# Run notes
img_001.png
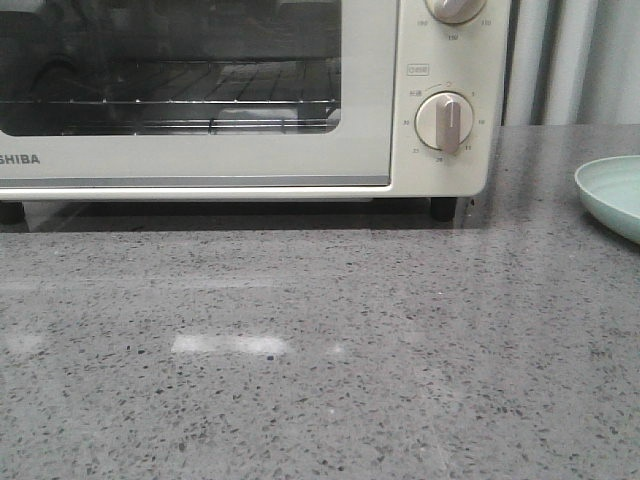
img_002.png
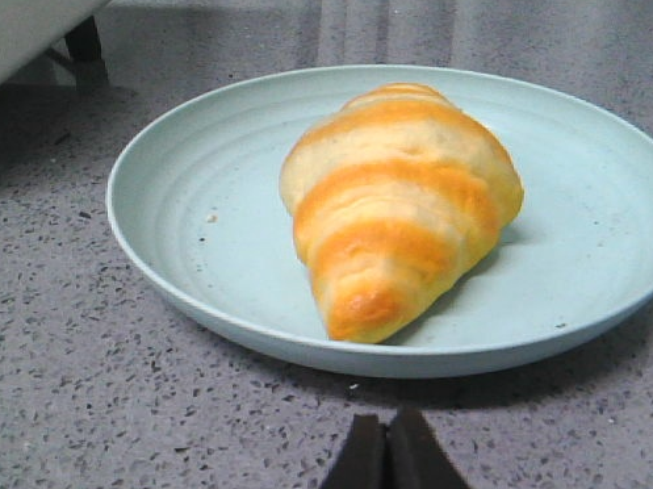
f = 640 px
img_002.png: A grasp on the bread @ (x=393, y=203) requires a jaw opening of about 7.6 centimetres.
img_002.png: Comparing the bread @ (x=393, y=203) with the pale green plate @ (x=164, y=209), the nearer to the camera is the bread.
